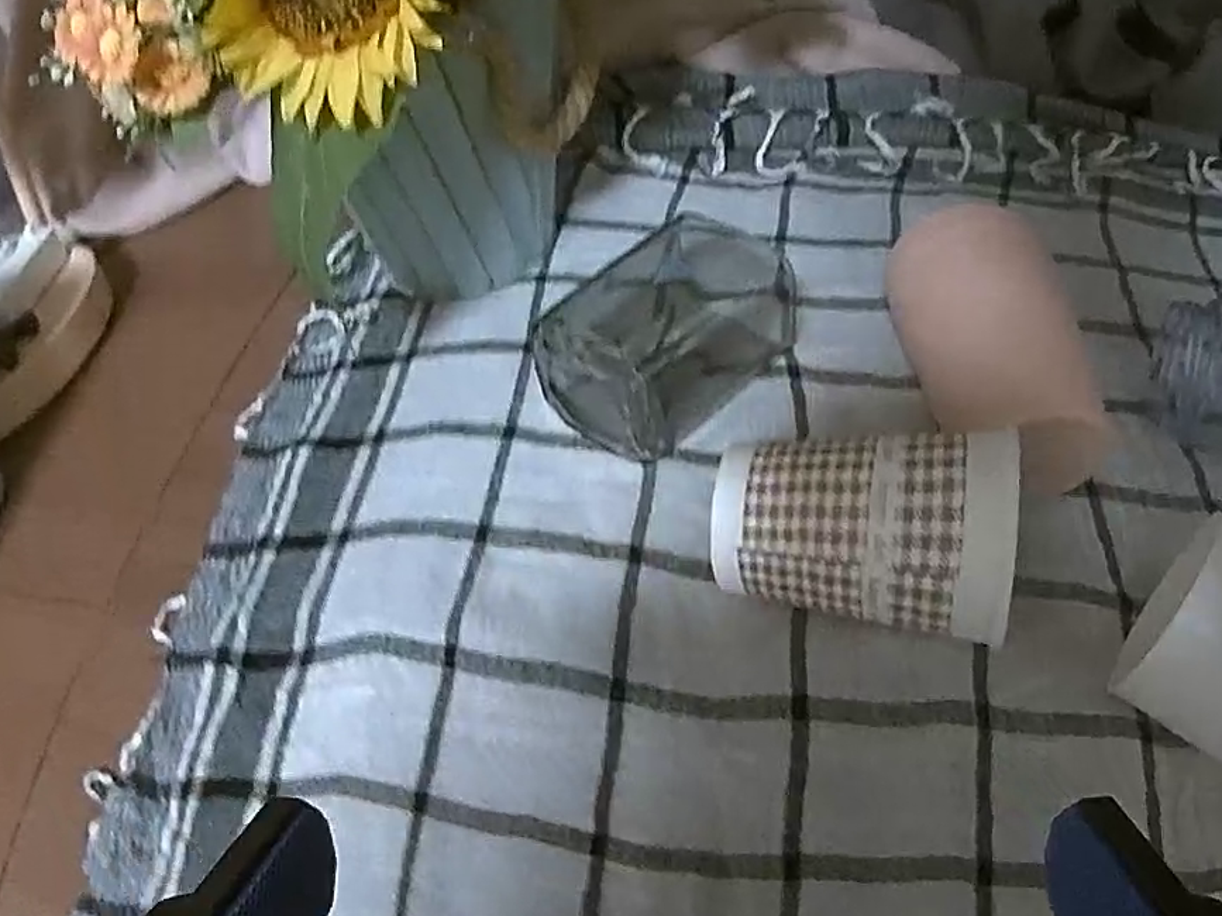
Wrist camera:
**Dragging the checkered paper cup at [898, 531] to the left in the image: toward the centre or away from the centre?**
toward the centre

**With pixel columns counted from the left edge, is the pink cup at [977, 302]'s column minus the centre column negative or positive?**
positive

